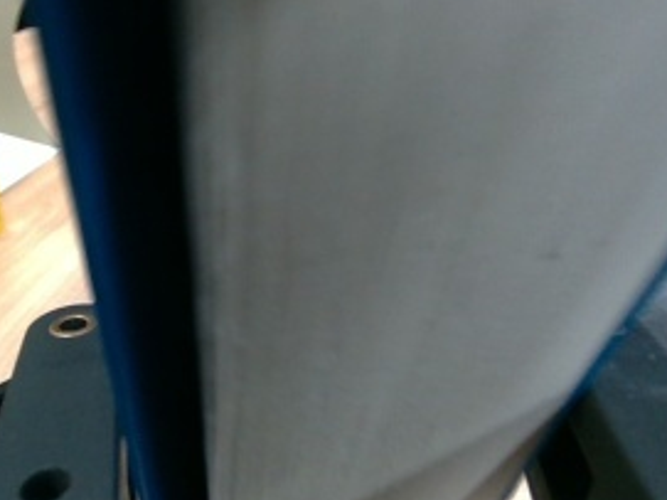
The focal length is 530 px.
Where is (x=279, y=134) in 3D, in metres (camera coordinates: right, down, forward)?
(-0.005, -0.010, 0.044)

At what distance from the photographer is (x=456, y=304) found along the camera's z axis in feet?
0.182

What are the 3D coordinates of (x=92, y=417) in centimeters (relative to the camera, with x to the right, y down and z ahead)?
(-2.8, 2.0, 6.0)

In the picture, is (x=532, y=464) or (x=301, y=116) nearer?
(x=301, y=116)

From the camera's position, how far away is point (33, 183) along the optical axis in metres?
0.343

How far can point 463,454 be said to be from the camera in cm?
7.0

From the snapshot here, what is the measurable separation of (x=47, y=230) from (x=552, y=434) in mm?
312

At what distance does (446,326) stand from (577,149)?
0.068 feet

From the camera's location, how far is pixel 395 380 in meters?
0.059

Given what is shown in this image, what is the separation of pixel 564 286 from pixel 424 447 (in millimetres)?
26

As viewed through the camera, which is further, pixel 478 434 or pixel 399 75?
pixel 478 434

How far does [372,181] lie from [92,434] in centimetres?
4.2

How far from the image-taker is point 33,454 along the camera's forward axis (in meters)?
0.054

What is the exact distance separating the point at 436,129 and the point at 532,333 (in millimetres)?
28

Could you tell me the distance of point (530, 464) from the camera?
0.259 feet

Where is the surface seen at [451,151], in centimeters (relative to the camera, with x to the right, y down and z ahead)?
(1.0, -0.8, 4.7)

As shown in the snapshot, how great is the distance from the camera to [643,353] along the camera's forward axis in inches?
3.08

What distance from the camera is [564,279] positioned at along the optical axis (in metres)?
0.057

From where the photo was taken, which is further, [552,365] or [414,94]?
[552,365]

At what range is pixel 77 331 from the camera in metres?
0.074

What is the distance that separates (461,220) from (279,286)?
18 millimetres
